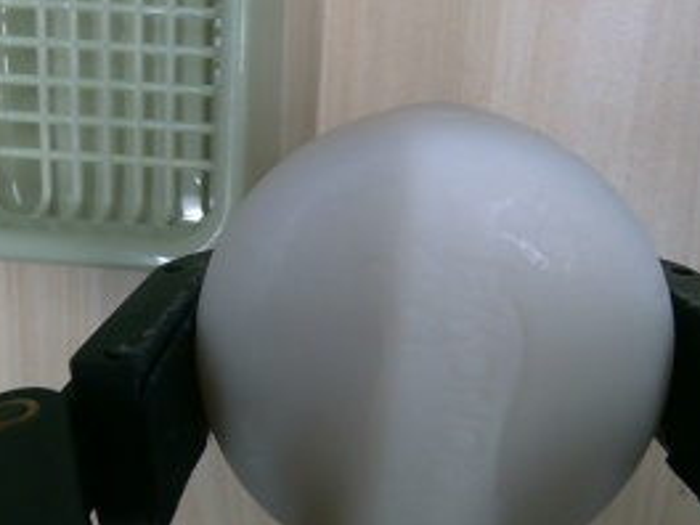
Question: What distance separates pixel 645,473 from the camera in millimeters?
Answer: 183 mm

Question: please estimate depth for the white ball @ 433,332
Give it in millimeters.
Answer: 69 mm

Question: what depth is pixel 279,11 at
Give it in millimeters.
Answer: 159 mm

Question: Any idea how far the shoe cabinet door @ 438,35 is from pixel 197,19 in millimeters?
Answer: shoe cabinet door not found

